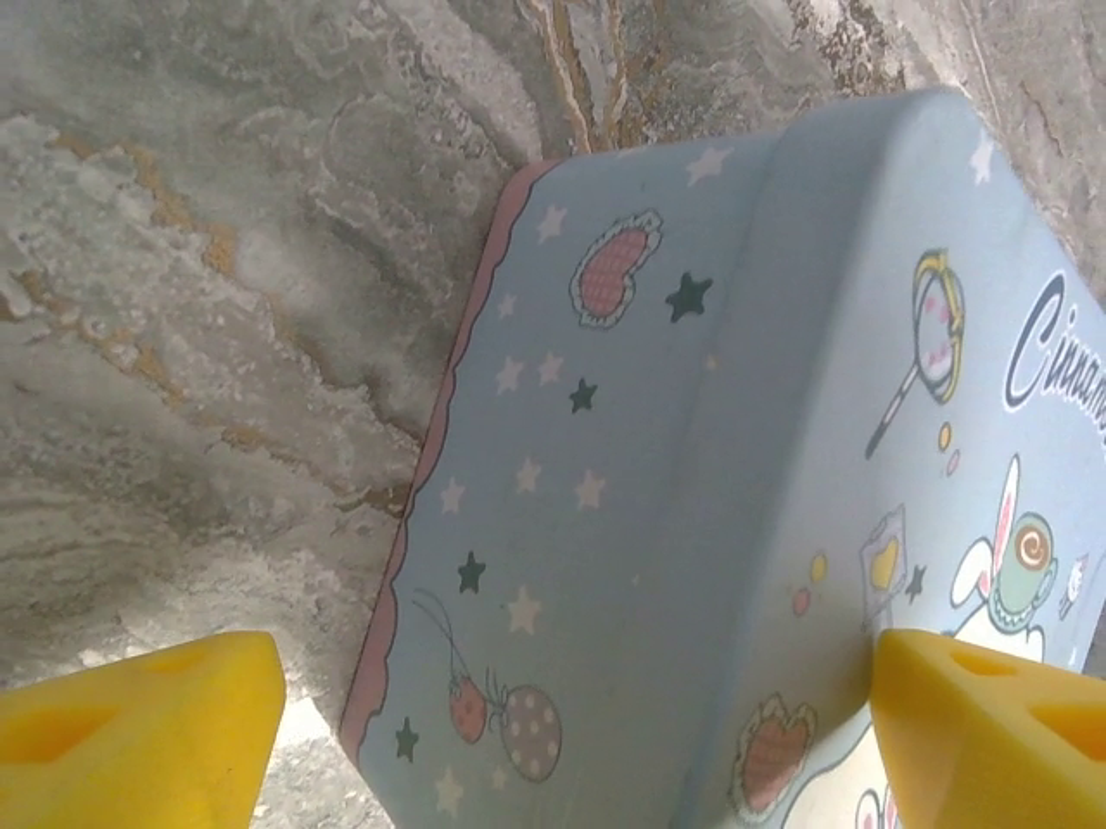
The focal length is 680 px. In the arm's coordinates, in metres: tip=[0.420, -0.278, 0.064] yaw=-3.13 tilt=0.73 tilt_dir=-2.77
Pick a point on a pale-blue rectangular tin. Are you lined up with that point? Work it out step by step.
Pale-blue rectangular tin: at (693, 482)
Going straight down, the gripper lands at: (571, 670)
Offset right in the picture ≈ 0.004 m
Offset up in the picture ≈ 0.030 m
Picture right, in the arm's axes = (cos(yaw), sin(yaw)) = (cos(-3.13), sin(-3.13)) = (-1.000, -0.012)
Picture up, in the arm's axes = (-sin(yaw), cos(yaw)) = (0.012, -1.000)
Move = offset right × picture right + offset up × picture up = 0.004 × (-1.000, -0.012) + 0.030 × (0.012, -1.000) = (-0.004, -0.030) m
New position = tip + move = (0.420, -0.278) + (-0.004, -0.030) = (0.416, -0.308) m
Distance to move = √((-0.004)² + (-0.030)²) = 0.030 m
Lined up (within 0.02 m)? 0.030 ≥ 0.02, so no
